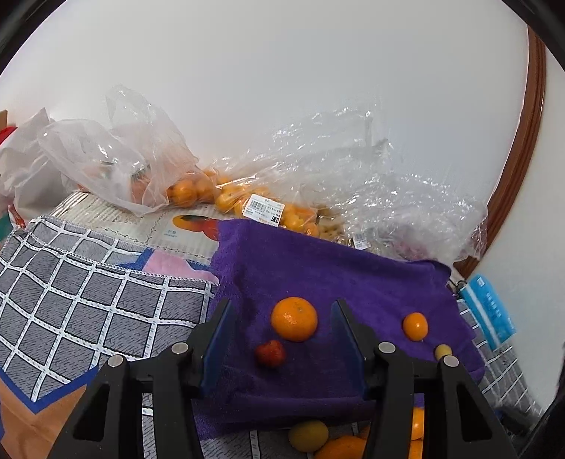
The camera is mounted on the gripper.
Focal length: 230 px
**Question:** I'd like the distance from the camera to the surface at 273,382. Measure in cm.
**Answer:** It's about 14.4 cm away.

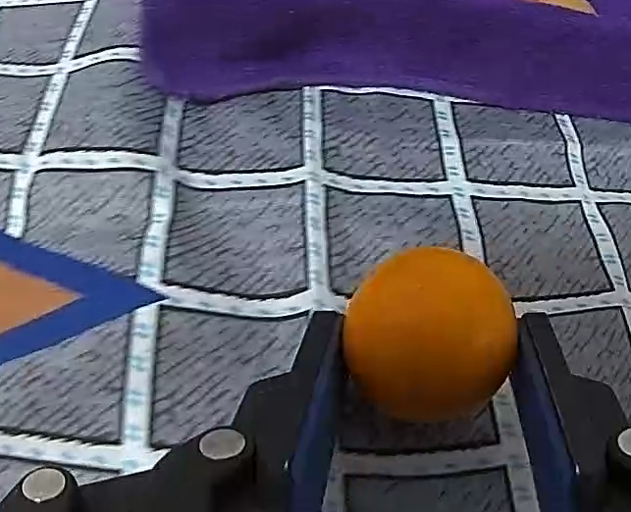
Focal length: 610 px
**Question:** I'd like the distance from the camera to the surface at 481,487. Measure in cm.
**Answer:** It's about 12.0 cm away.

